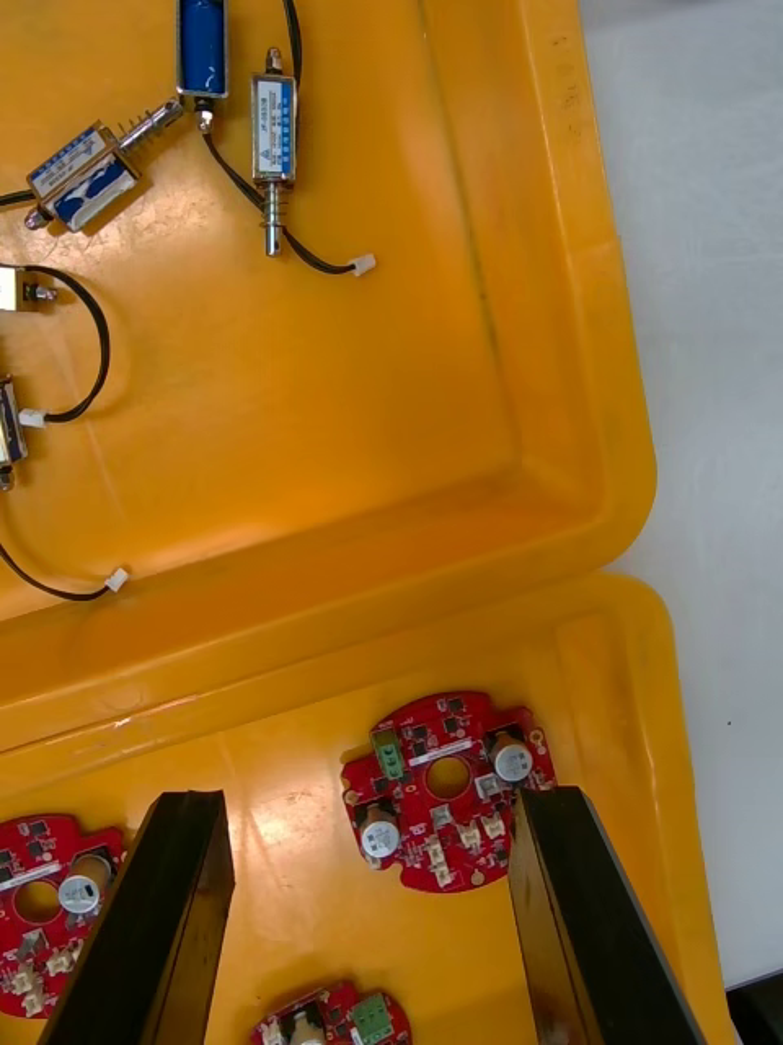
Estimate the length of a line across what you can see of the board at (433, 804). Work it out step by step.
Real size ≈ 8.3 cm
Endpoints: (401, 864), (490, 700)
Apparent size = √((490 - 401)² + (864 - 700)²) = 187 px
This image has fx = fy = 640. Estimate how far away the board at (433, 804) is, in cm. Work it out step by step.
Distance = focal length · real size / apparent size = 640 · 8.3 / 187 = 28.4 cm
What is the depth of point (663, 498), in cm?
26.8
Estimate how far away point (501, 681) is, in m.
0.28
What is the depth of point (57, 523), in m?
0.24
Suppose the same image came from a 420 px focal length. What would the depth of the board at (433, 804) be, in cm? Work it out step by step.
Distance = focal length · real size / apparent size = 420 · 8.3 / 187 = 18.6 cm
